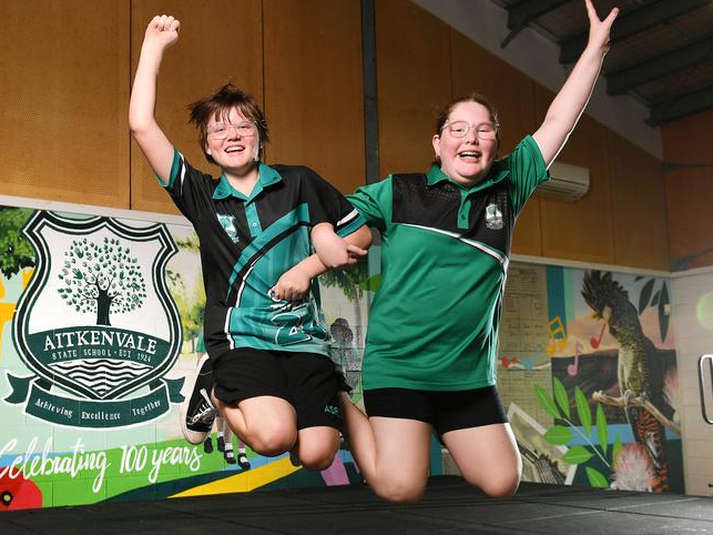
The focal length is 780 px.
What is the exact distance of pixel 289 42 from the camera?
6.25 meters

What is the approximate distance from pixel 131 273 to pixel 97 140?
0.93m

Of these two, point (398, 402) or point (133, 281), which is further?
point (133, 281)

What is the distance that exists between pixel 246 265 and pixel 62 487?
327 centimetres

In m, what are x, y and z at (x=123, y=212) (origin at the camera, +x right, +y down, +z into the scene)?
(-1.56, -0.37, 5.23)

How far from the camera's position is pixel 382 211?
2351 mm

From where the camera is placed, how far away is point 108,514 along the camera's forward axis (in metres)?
4.22

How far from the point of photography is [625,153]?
8694 millimetres

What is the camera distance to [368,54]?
6.69 meters

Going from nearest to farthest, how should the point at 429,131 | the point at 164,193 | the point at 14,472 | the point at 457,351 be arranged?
the point at 457,351 < the point at 14,472 < the point at 164,193 < the point at 429,131

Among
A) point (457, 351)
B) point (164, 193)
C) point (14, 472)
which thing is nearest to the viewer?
point (457, 351)

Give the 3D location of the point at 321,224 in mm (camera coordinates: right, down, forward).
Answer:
(-99, -119, 2176)

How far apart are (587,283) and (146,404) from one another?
4.76m

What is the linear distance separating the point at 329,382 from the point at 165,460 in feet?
10.8

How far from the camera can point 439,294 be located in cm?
226

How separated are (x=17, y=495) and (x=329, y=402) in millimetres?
3204

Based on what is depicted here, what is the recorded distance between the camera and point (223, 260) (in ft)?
7.15

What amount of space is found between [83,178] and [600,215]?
17.8 ft

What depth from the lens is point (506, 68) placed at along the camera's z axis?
7745 millimetres

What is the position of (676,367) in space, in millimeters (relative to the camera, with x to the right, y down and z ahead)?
(3561, 1115, 8696)

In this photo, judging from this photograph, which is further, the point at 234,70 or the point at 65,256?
the point at 234,70

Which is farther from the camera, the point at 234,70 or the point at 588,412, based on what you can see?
the point at 588,412

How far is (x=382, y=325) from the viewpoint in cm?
234
